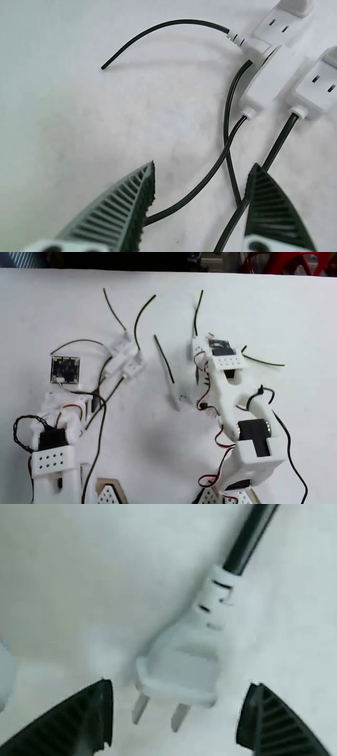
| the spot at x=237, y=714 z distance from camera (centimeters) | 15 |
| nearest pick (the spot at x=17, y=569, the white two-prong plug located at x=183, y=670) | spot at x=17, y=569 |
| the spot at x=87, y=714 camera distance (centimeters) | 11 |
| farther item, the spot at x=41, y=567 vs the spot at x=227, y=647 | spot at x=227, y=647 |
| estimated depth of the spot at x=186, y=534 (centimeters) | 11 |
